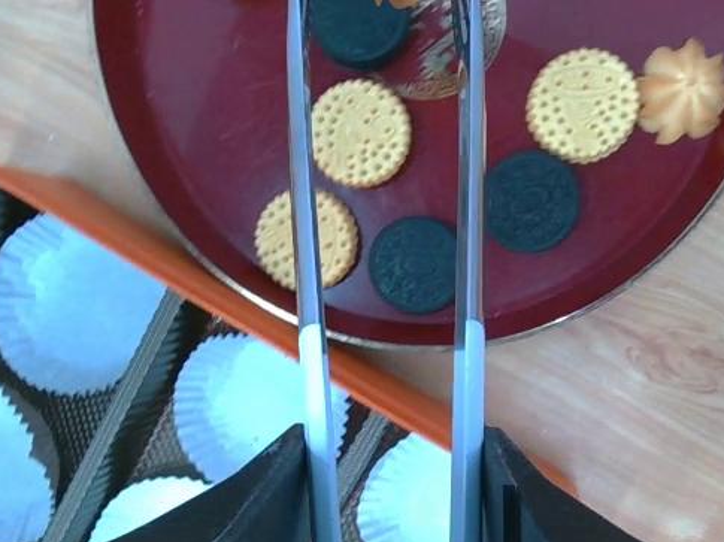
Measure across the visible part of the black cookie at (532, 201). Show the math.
Real size ≈ 4.5 cm
Edges: (532, 151), (532, 251)
Apparent size = 251 − 151 = 100 px
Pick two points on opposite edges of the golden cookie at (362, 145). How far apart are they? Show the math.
Real size ≈ 4.8 cm
Edges: (362, 79), (362, 187)
Apparent size = 187 − 79 = 108 px
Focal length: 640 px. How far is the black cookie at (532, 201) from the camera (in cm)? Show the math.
Depth = focal length × real size ÷ apparent size = 640 × 4.5 ÷ 100 = 28.8 cm
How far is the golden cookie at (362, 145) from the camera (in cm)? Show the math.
Depth = focal length × real size ÷ apparent size = 640 × 4.8 ÷ 108 = 28.4 cm
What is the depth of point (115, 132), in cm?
29.0
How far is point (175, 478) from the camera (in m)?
0.321
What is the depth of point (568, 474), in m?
0.321
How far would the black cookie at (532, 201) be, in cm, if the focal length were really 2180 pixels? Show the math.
Depth = focal length × real size ÷ apparent size = 2180 × 4.5 ÷ 100 = 98.1 cm
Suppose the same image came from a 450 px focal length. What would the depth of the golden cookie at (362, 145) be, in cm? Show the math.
Depth = focal length × real size ÷ apparent size = 450 × 4.8 ÷ 108 = 20.0 cm
